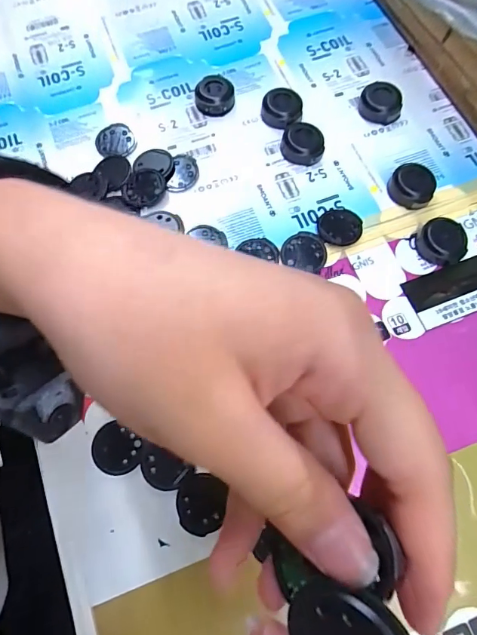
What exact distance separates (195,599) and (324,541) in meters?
0.158

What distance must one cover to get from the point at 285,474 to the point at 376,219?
0.787 ft

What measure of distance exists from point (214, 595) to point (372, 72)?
1.231 ft

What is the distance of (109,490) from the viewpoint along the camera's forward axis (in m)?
0.235

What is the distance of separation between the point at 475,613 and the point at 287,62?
385mm

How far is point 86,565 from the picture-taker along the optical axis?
0.737 feet

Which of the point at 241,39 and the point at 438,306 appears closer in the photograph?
the point at 438,306

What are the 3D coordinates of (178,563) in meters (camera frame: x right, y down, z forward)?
(-0.031, 0.128, 0.224)

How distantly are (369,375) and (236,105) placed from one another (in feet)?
1.003

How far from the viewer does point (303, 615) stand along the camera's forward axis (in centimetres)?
9.9

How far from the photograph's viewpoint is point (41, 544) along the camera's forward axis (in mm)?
272

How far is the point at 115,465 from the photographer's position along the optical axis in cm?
23.9

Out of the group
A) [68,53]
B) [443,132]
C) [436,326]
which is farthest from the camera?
[68,53]

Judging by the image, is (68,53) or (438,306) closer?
(438,306)

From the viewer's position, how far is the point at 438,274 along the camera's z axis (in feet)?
0.905

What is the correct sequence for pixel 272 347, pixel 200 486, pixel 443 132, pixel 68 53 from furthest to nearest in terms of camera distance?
pixel 68 53, pixel 443 132, pixel 200 486, pixel 272 347

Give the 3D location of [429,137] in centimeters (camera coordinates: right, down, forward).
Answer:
(14.0, -13.2, 31.7)

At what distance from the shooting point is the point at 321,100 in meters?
0.332

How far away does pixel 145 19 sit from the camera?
1.214 ft

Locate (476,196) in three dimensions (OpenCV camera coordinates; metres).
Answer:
(0.164, -0.084, 0.298)

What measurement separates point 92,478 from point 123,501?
0.84 inches

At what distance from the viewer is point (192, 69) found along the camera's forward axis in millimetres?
348

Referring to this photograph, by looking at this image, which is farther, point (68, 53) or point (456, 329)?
point (68, 53)
